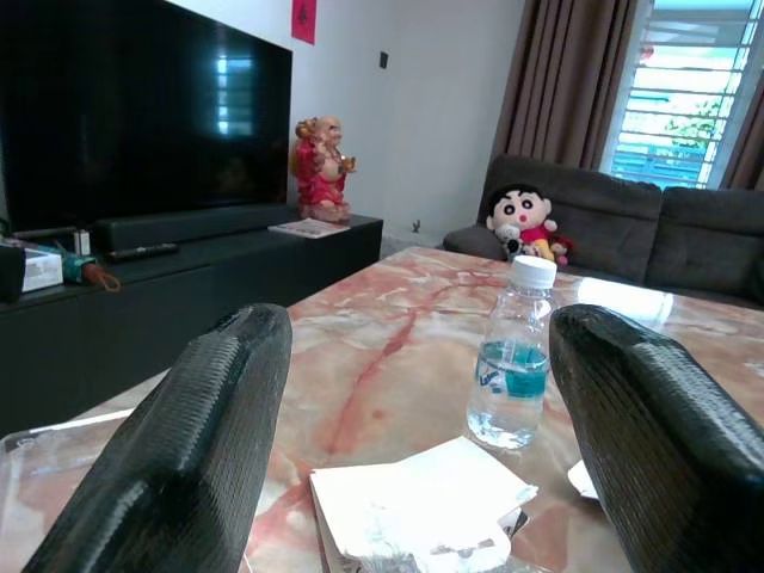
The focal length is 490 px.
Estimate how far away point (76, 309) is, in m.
0.95
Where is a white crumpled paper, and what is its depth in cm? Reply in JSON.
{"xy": [418, 507], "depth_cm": 25.5}
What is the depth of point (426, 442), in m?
0.34
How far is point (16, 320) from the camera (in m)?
0.86
